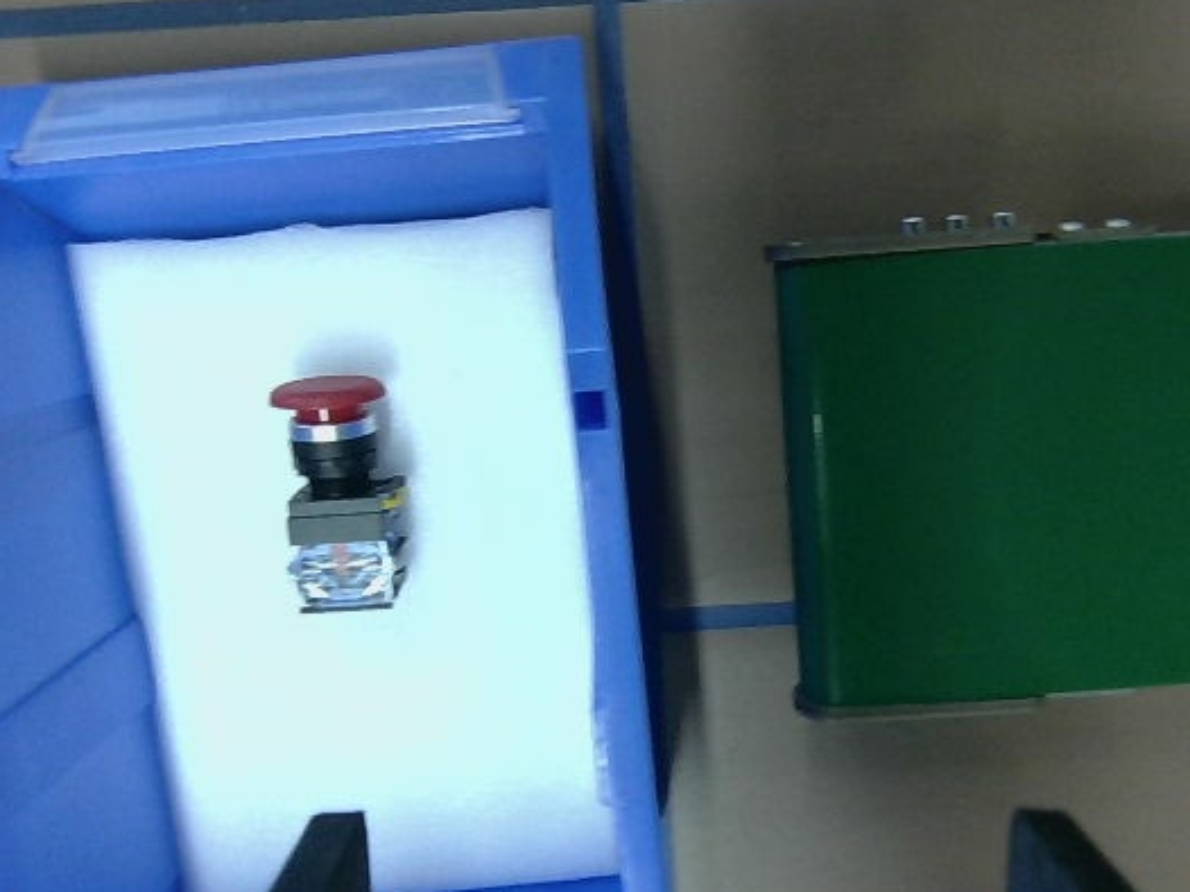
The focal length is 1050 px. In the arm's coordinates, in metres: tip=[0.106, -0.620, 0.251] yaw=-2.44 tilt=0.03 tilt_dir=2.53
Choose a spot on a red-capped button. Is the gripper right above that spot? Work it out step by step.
Red-capped button: pixel (326, 399)
Spot straight below the gripper: (648, 510)
Offset right in the picture ≈ -0.107 m
Offset up in the picture ≈ 0.052 m
Picture right, in the arm's axes = (cos(yaw), sin(yaw)) = (cos(-2.44), sin(-2.44)) = (-0.764, -0.645)
Picture up, in the arm's axes = (-sin(yaw), cos(yaw)) = (0.645, -0.764)
Move = offset right * picture right + offset up * picture up = -0.107 * (-0.764, -0.645) + 0.052 * (0.645, -0.764) = (0.115, 0.029) m
New position = tip + move = (0.106, -0.620) + (0.115, 0.029) = (0.221, -0.591) m
Length of the move = sqrt(0.115^2 + 0.029^2) = 0.119 m
Lined up (within 0.02 m)? 0.119 >= 0.02, so no
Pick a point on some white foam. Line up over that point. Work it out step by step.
White foam: pixel (433, 712)
Spot straight below the gripper: (648, 510)
Offset right in the picture ≈ -0.084 m
Offset up in the picture ≈ -0.069 m
Picture right, in the arm's axes = (cos(yaw), sin(yaw)) = (cos(-2.44), sin(-2.44)) = (-0.764, -0.645)
Picture up, in the arm's axes = (-sin(yaw), cos(yaw)) = (0.645, -0.764)
Move = offset right * picture right + offset up * picture up = -0.084 * (-0.764, -0.645) + (-0.069) * (0.645, -0.764) = (0.020, 0.107) m
New position = tip + move = (0.106, -0.620) + (0.020, 0.107) = (0.126, -0.513) m
Length of the move = sqrt(0.020^2 + 0.107^2) = 0.109 m
Lined up before moving (within 0.02 m)? 0.109 >= 0.02, so no
